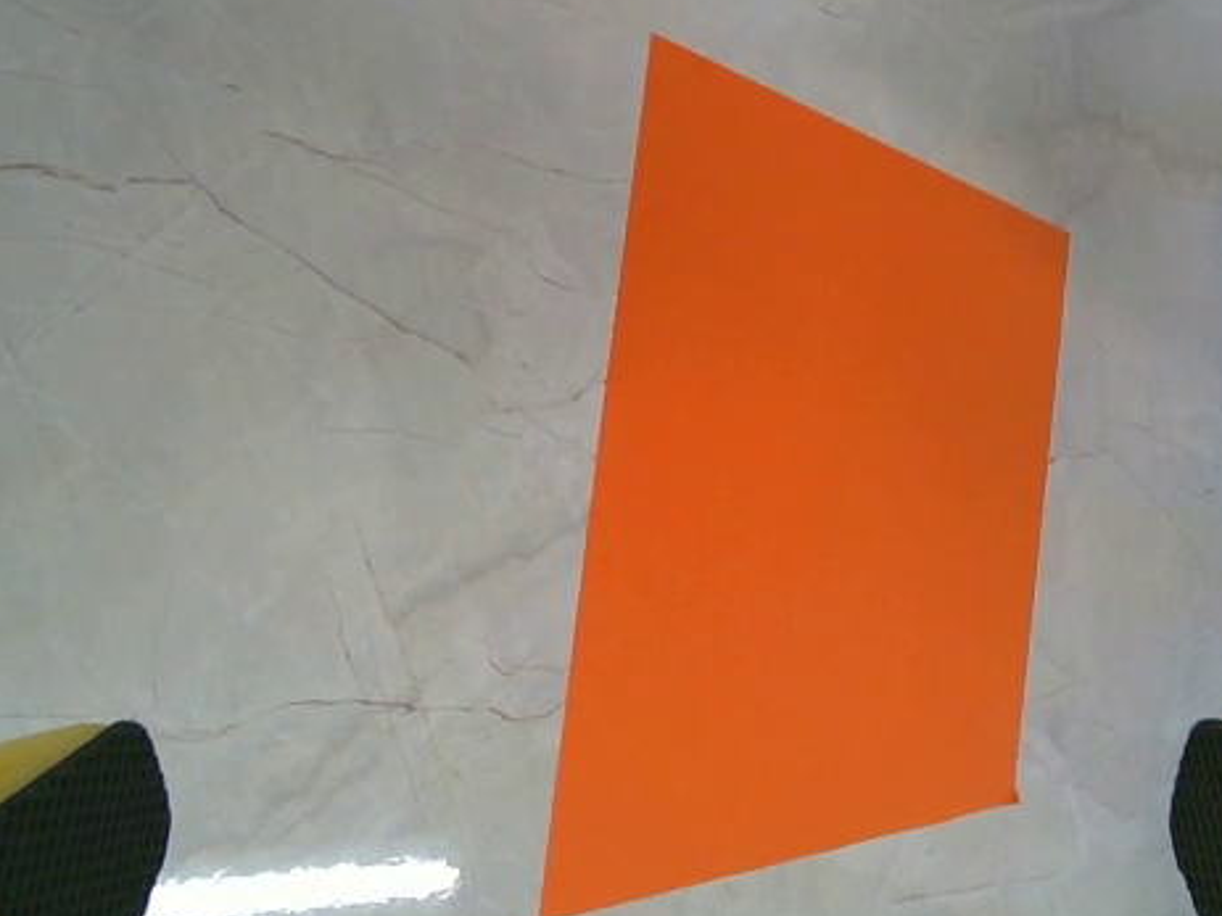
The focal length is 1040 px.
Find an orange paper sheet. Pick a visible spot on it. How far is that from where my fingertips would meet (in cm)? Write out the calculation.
Where the fingertips would meet: pixel (664, 775), depth: about 9.3 cm
Orange paper sheet: pixel (803, 655), depth: about 27.4 cm
Forward = object depth - fingertip depth = 27.4 - 9.3 = 18.1 cm
Right of the fingertips: about 3.8 cm
Down from the fingertips: about 3.7 cm
Straight-line distance = sqrt(forward^2 + right^2 + down^2) = sqrt(18.1^2 + 3.8^2 + 3.7^2) = 18.9 cm
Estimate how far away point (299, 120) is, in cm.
18.0
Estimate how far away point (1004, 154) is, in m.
0.331
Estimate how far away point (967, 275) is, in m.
0.319
